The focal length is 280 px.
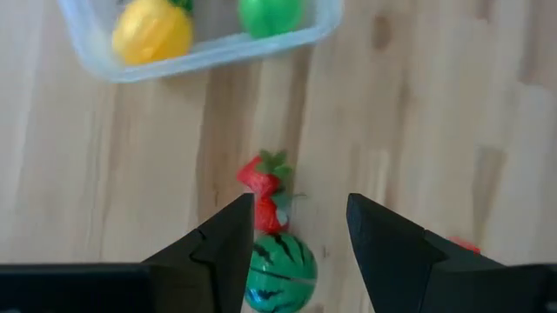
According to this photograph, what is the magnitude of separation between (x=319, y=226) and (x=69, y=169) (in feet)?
0.716

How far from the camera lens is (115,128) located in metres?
0.233

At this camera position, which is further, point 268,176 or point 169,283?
point 268,176

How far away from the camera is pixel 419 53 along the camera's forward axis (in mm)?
273

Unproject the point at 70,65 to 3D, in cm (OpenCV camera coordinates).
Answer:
(-17.1, -7.7, 22.7)

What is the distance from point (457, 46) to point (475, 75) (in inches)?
1.37

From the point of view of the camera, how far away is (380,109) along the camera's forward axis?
0.268 metres

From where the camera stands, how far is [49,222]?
0.743ft

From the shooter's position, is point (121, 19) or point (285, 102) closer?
point (121, 19)

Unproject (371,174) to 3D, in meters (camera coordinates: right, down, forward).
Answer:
(0.086, 0.014, 0.267)

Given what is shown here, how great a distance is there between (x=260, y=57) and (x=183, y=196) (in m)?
0.139

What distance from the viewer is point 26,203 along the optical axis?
224 mm

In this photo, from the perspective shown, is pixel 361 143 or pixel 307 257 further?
pixel 361 143

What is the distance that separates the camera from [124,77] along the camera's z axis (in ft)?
0.764

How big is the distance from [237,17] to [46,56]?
0.515 feet

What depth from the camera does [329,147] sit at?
10.26 inches

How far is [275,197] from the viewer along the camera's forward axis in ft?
0.758
